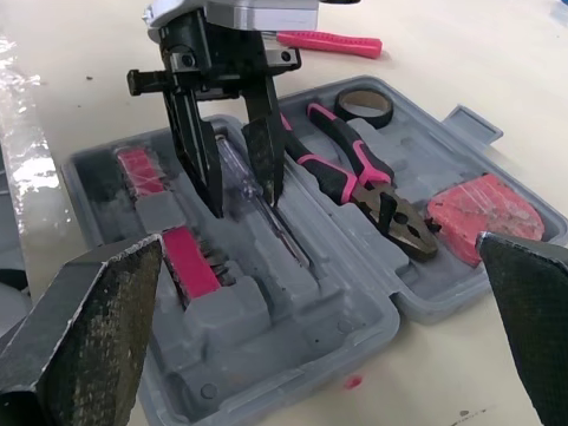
<question>Estimate how far pixel (260, 360) lies from pixel (348, 105) in the physical scene.
1. 5.2 centimetres
2. 10.5 centimetres
3. 2.6 centimetres
4. 21.2 centimetres</question>
<answer>4</answer>
<question>Can you tell if pixel (260, 360) is more than 36 centimetres away from the camera?
1. Yes
2. No</question>
<answer>2</answer>
<question>Give me the depth of pixel (214, 229).
1. 26.2 centimetres
2. 10.6 centimetres
3. 6.7 centimetres
4. 16.7 centimetres</question>
<answer>1</answer>
<question>Which is at a greater distance from the camera, pixel (41, 268) or pixel (435, 164)?
1. pixel (41, 268)
2. pixel (435, 164)</question>
<answer>2</answer>
<question>Can you tell how far pixel (348, 105) is from the camera?
1. 72.5 centimetres
2. 35.1 centimetres</question>
<answer>2</answer>
<question>What distance is pixel (372, 143) from the camera at?
1. 15.9 centimetres
2. 8.1 centimetres
3. 31.1 centimetres</question>
<answer>3</answer>
<question>In three-dimensional space, how far apart are pixel (214, 229) and pixel (123, 151)?
1. 8.2 centimetres
2. 3.8 centimetres
3. 5.6 centimetres</question>
<answer>1</answer>
<question>How far away from the viewer does pixel (123, 151) sit?
1. 28.7 centimetres
2. 72.9 centimetres
3. 116.3 centimetres
4. 45.8 centimetres</question>
<answer>1</answer>
